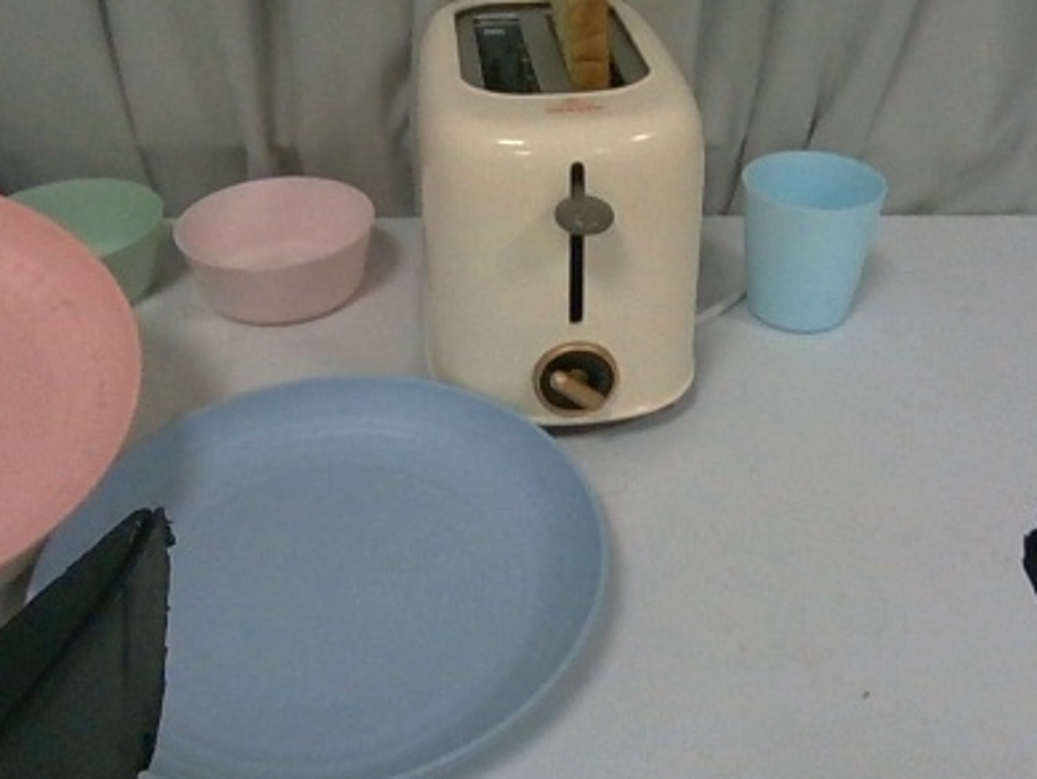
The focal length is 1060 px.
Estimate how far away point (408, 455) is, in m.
0.495
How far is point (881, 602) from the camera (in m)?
0.428
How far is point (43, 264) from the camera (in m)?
0.488
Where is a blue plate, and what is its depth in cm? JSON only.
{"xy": [392, 551], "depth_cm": 44.7}
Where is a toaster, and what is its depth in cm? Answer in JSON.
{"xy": [557, 187], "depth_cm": 44.7}
